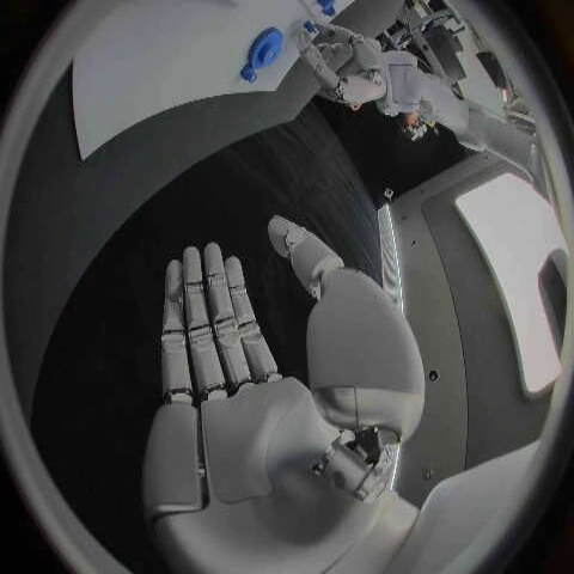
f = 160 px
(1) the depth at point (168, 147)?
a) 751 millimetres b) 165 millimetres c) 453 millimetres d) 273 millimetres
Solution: b)
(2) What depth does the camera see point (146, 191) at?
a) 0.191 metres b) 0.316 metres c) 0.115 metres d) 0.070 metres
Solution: a)
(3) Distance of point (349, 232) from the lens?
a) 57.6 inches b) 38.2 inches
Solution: a)
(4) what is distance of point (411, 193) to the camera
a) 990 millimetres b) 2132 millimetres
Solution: b)
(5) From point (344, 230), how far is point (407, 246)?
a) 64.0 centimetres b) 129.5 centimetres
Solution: b)
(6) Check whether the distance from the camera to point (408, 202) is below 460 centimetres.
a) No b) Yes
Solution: b)
